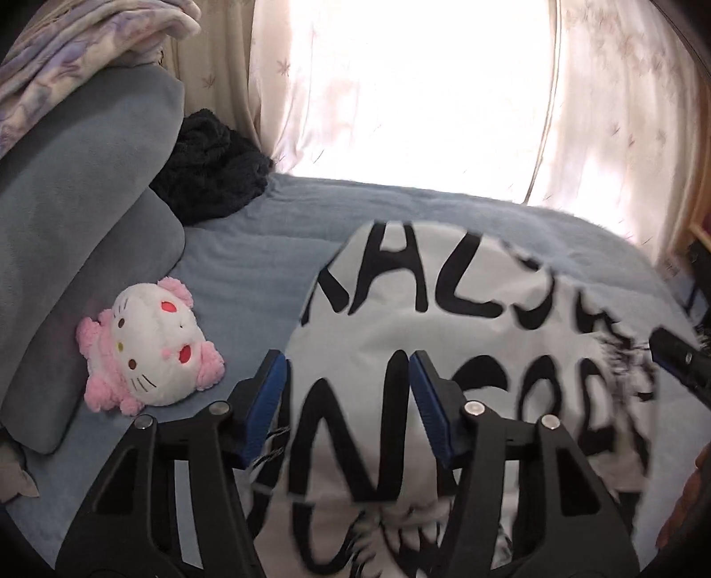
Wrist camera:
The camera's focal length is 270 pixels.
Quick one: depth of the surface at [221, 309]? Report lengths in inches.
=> 18 inches.
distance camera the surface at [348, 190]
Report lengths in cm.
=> 86 centimetres.
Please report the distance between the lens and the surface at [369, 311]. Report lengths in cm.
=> 16 centimetres.
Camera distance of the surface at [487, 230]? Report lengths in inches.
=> 27 inches.
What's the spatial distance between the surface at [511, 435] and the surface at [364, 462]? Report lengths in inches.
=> 3 inches.
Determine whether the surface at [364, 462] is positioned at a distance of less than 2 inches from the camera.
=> No.
